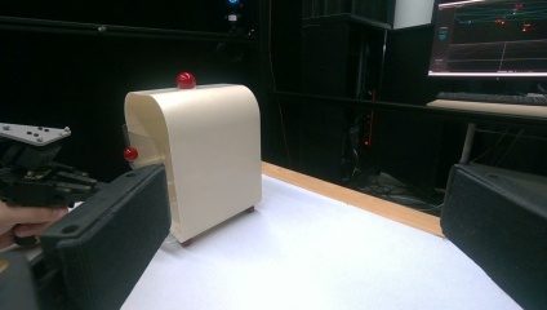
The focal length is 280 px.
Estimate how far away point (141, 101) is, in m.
0.40
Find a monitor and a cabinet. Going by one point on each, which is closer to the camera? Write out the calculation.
Monitor: at (490, 39), depth ≈ 131.4 cm
Cabinet: at (213, 155), depth ≈ 39.0 cm
Compare the depths: 39.0 < 131.4
Closer to the camera: cabinet
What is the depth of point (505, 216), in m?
0.07
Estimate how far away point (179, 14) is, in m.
1.31
